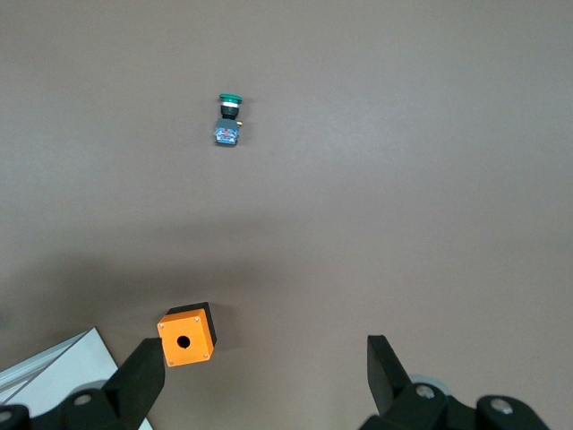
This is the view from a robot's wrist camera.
Q: What's the 3D distance the point at <315, 243> to the point at <92, 230>?
A: About 39.2 centimeters.
Q: How far away from the viewer does the point at <432, 51> sit?
A: About 56.5 centimeters.
Q: Between the point at <298, 259> and the point at <360, 328>, what's the distance?
A: About 17.3 centimeters.
Q: In this picture, how far from the camera is the point at <360, 328>?
A: About 63.2 centimeters.
Q: Let me check the distance from the point at <412, 359> to the point at <73, 240>.
A: About 65.0 centimeters.
Q: Tell me the distance from the viewpoint to the point at <412, 359>.
A: About 64.1 centimeters.
Q: Tell me how far into the scene the point at <298, 259> sits, measured from the camera.
A: About 61.3 centimeters.
